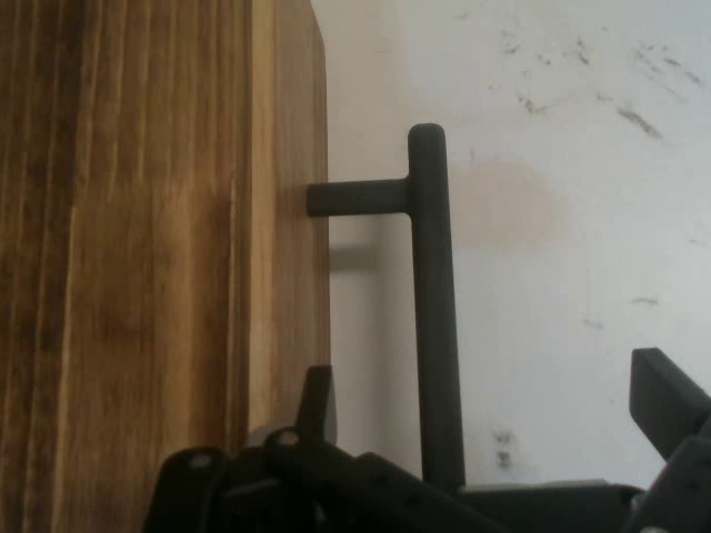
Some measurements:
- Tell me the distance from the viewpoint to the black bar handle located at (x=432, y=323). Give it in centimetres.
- 23.9 cm
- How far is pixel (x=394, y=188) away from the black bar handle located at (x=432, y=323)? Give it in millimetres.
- 55 mm
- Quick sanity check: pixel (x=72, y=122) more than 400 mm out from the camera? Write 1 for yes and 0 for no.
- 0
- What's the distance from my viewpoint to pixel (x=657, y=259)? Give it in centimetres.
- 30.2 cm
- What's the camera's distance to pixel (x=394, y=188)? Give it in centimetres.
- 25.7 cm
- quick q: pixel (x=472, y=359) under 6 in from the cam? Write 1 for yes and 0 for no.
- 0
